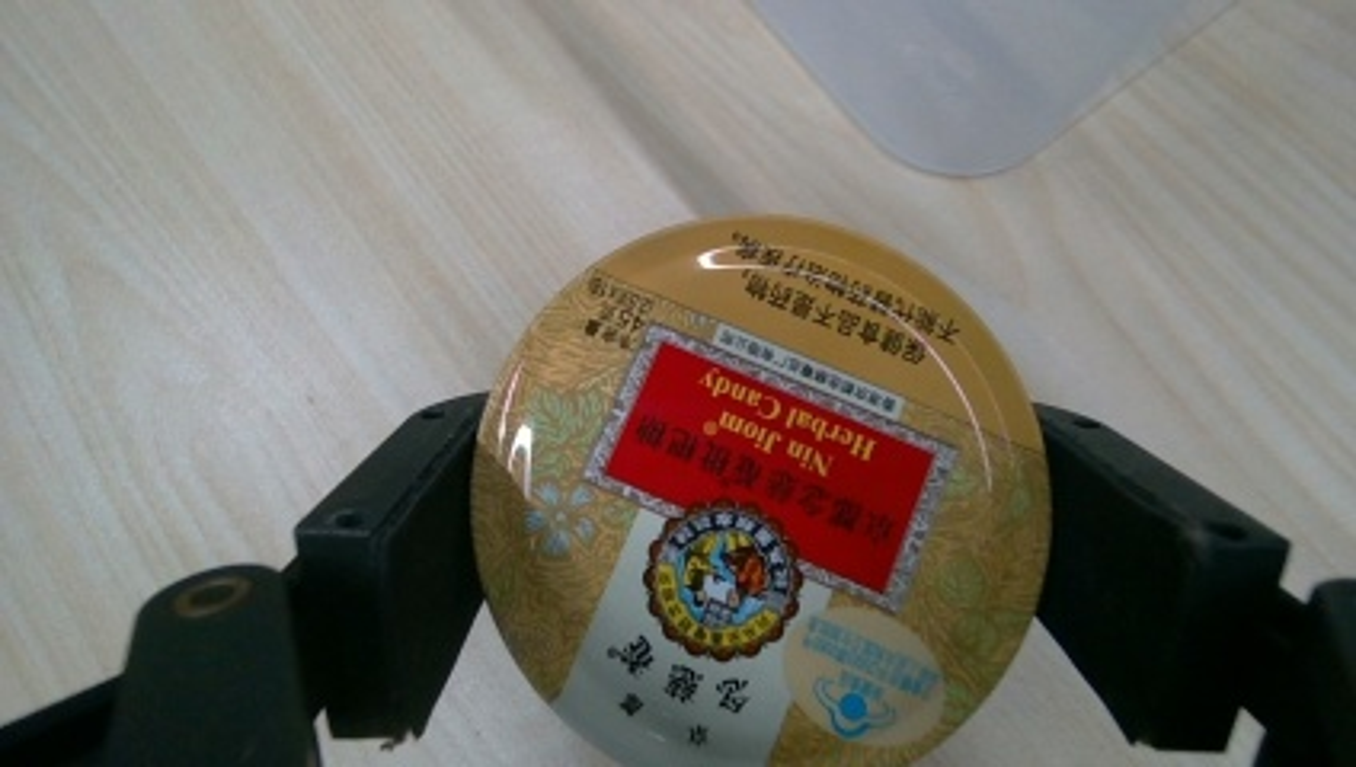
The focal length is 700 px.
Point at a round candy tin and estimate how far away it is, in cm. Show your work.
Pixel: (759, 503)
Opposite edges: (474, 490), (1047, 490)
Size in the image = 1047 − 474 = 573 px
Real size ≈ 6.6 cm
Distance from the camera = focal length × real size / size in the image = 700 × 6.6 / 573 = 8.1 cm
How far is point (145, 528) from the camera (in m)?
0.15
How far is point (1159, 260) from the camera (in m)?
0.17
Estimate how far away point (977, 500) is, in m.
0.08
